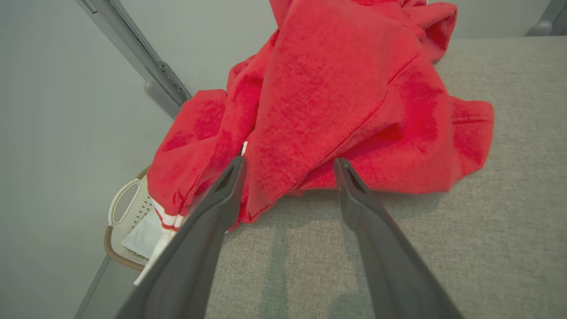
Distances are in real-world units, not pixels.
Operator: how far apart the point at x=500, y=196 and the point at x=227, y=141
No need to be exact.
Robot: 18 cm.
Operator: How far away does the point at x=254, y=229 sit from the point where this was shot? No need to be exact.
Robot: 16 cm.
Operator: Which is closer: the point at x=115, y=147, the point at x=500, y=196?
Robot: The point at x=500, y=196.
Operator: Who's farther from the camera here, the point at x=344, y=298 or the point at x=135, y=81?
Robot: The point at x=135, y=81.
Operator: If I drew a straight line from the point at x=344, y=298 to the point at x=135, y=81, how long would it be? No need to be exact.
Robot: 65 cm.
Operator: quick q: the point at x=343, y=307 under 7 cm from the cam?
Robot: No.
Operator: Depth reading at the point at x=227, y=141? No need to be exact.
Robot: 16 cm.
